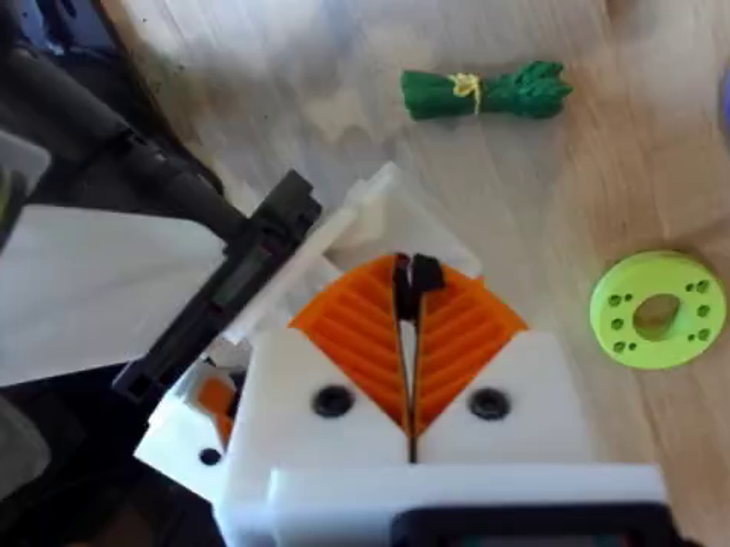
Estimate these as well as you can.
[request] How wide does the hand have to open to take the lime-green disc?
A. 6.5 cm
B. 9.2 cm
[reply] B
